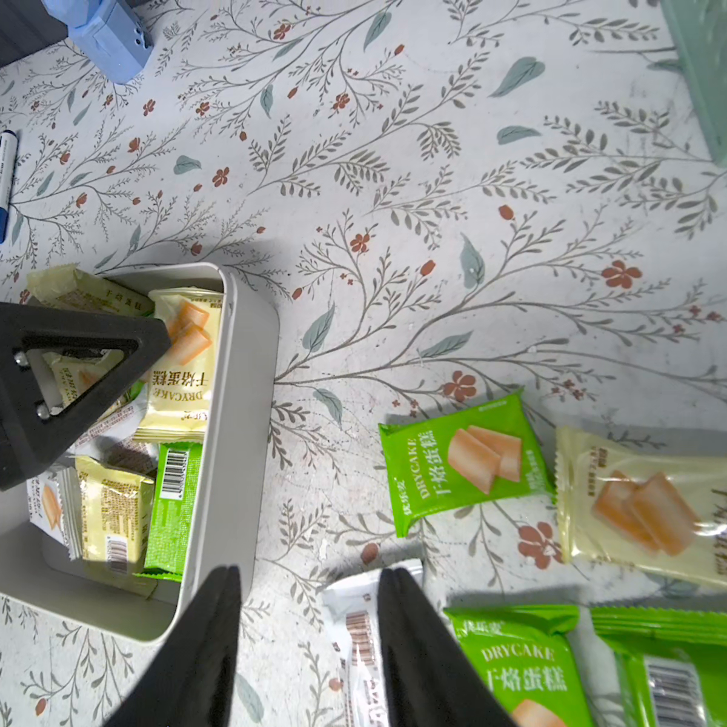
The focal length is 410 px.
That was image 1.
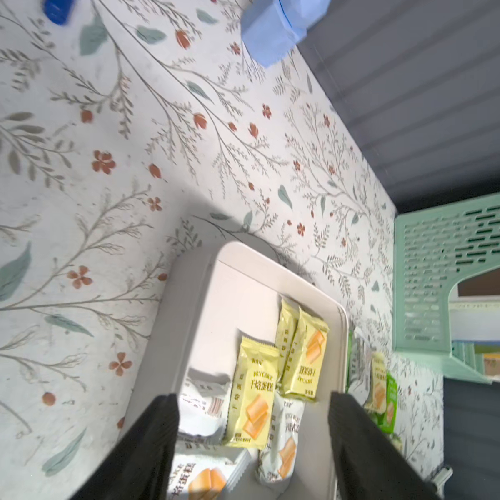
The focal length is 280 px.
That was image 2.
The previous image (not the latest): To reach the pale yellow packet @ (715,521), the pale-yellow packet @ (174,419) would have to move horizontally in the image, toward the right.
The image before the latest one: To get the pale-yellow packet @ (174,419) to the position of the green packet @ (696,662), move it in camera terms 21.7 cm to the right, 7.0 cm down and 8.1 cm back.
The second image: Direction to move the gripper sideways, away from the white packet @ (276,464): left.
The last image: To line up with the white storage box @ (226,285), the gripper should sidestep left.
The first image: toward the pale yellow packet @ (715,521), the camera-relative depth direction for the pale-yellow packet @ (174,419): closer
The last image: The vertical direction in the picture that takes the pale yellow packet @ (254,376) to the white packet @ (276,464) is down.
